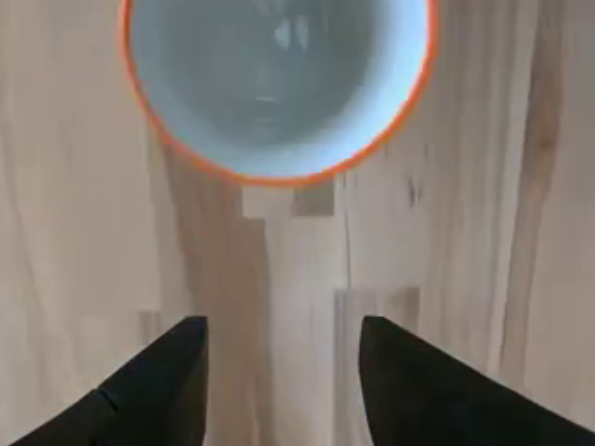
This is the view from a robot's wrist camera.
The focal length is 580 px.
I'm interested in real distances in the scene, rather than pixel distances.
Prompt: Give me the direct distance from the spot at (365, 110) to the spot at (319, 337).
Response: roughly 15.9 cm

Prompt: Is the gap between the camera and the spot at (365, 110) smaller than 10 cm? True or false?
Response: false

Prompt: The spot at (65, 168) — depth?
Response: roughly 27.0 cm

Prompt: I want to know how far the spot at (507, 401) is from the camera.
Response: roughly 7.4 cm

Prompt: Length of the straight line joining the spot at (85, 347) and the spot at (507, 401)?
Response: roughly 26.9 cm

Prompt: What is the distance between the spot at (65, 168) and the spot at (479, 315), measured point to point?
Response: roughly 22.1 cm

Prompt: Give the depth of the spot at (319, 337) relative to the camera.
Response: roughly 30.7 cm

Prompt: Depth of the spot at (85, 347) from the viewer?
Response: roughly 30.0 cm

